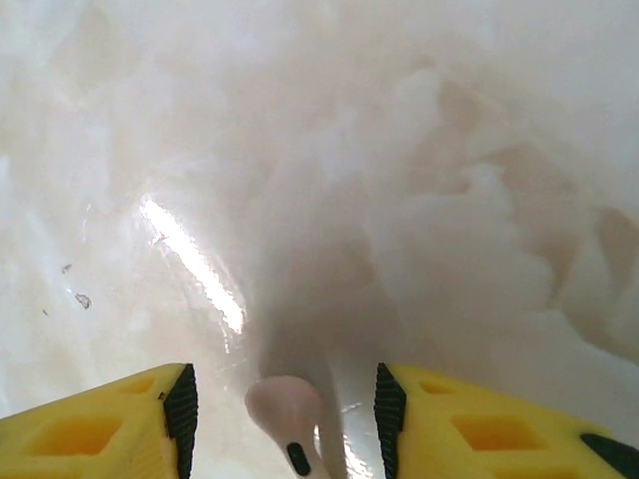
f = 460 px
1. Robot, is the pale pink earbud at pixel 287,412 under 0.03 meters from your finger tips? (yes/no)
yes
